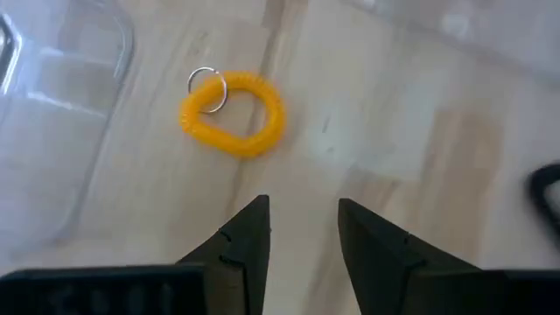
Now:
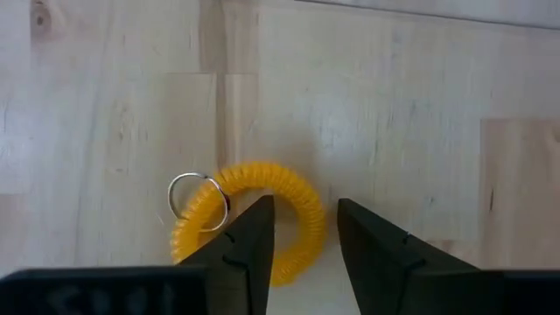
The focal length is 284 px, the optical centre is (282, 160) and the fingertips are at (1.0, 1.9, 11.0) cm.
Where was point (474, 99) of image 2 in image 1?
[434, 94]
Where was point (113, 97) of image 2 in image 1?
[201, 26]
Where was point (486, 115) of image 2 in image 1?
[440, 106]
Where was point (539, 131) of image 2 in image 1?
[475, 124]
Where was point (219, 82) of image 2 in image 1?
[271, 36]
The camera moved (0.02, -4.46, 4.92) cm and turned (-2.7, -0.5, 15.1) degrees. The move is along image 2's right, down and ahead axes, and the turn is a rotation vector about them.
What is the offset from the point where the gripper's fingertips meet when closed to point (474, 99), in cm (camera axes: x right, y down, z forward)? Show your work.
Same point in image 1: (434, 94)
Lens distortion: small
Corrected for the turn = (434, 94) rotated by (2.7, 0.5, -15.1) degrees = (415, 41)
Disparity in x = 415 - 474 = -59 px
Pixels from centre = 415 - 282 = 133 px
Depth = (focal length · move right - pixels from centre · move ahead) / disparity = (284 · 0.02 - 133 · 4.92) / (-59) = (5.68 - 654.36) / (-59) = -648.68 / (-59) = 11.0 cm
Right of the camera = (x - centre x) · depth / focal length = (474 - 282) · 11.0 / 284 = 7.4 cm
Down from the camera = (y - centre y) · depth / focal length = (99 - 160) · 11.0 / 284 = -2.4 cm
From the fingertips = (right, down, depth) - fingertips = (7.4, -2.4, 11.0) - (1.0, 1.9, 11.0) = (6.4, -4.3, 0.0) cm
Would closing now pinch that exact spot? no
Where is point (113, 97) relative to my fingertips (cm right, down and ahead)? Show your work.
Same point in image 1: (201, 26)
Lens distortion: small
Corrected for the turn = (201, 26) rotated by (2.7, 0.5, -15.1) degrees = (167, 36)
Disparity in y = 36 - 97 = -61 px
Pixels from centre = 36 - 160 = -124 px
Depth = (focal length · move down - pixels from centre · move ahead) / disparity = (284 · (-4.46) - (-124) · 4.92) / (-61) = (-1266.64 - (-610.08)) / (-61) = -656.56 / (-61) = 10.8 cm
Right of the camera = (x - centre x) · depth / focal length = (113 - 282) · 10.8 / 284 = -6.4 cm
Down from the camera = (y - centre y) · depth / focal length = (97 - 160) · 10.8 / 284 = -2.4 cm
From the fingertips = (right, down, depth) - fingertips = (-6.4, -2.4, 10.8) - (1.0, 1.9, 11.0) = (-7.4, -4.3, -0.2) cm
Would closing now pinch that exact spot? no
